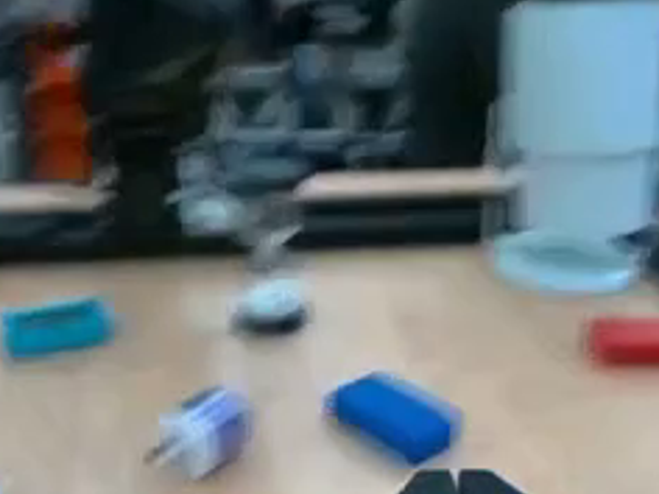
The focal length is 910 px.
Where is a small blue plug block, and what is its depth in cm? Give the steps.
Pixel: (381, 406)
Edge pixels: (345, 386), (449, 445)
Size in the image = √((449 - 345)² + (445 - 386)²) = 120 px
Actual size ≈ 6.4 cm
Distance from the camera = focal length · actual size / size in the image = 910 · 6.4 / 120 = 48.5 cm
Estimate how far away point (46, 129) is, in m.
2.449
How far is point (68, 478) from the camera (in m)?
0.429
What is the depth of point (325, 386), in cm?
51.2
